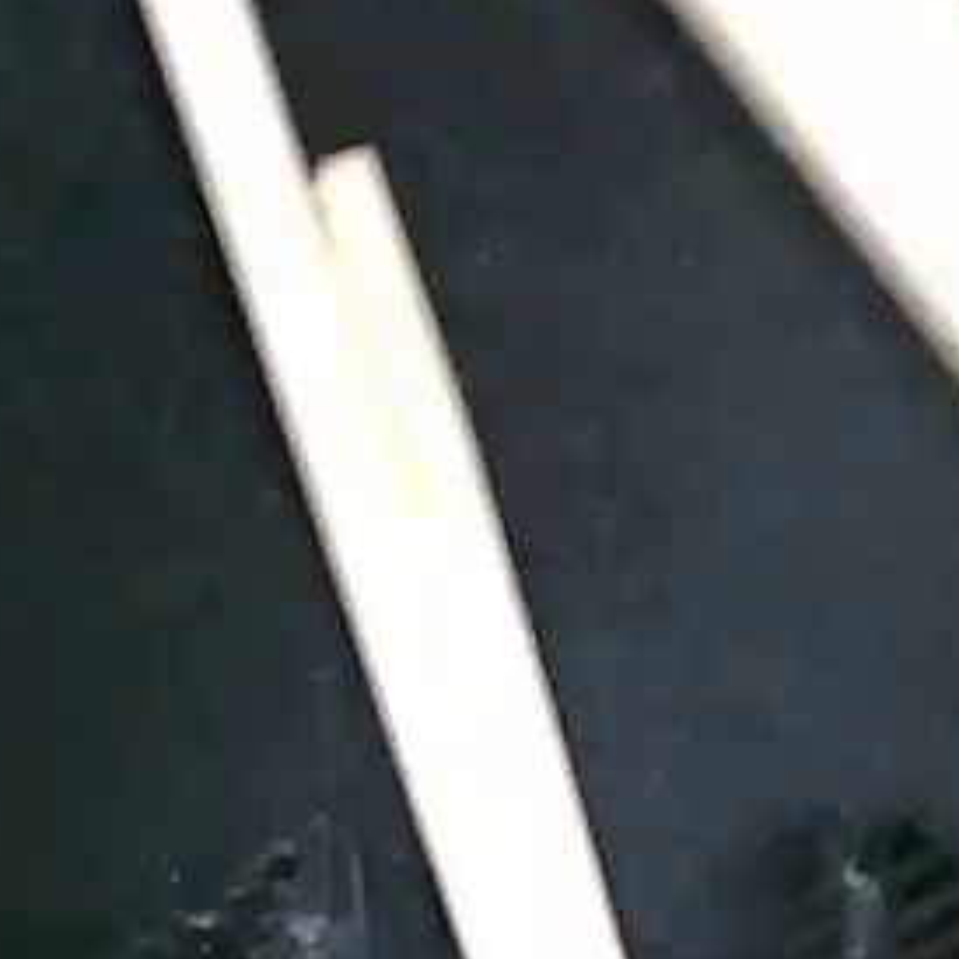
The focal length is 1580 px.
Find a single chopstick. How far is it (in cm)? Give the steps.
Location: (439, 635)
Endpoints: (377, 705), (536, 651)
Apparent size = sqrt((536 - 377)^2 + (705 - 651)^2) = 168 px
Real size: about 1.3 cm
Distance = focal length * real size / apparent size = 1580 * 1.3 / 168 = 12.2 cm
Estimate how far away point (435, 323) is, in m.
0.107
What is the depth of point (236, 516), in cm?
11.3
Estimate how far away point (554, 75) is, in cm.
10.1
